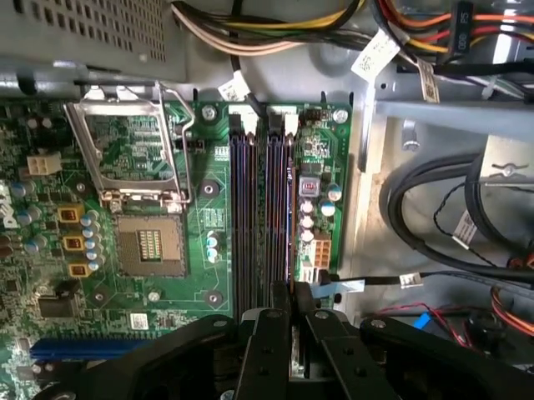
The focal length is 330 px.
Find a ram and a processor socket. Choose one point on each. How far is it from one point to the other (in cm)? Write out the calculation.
Ram: pixel (289, 226), depth ≈ 19.0 cm
Processor socket: pixel (150, 241), depth ≈ 20.2 cm
Offset across the image ≈ 8.5 cm
Depth offset = 20.2 − 19.0 = 1.2 cm
Total distance = √(offset across the image² + depth offset²) = √(8.5² + 1.2²) = 8.6 cm
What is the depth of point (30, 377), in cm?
23.5
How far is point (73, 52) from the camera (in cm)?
7.2
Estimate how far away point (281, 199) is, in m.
0.188
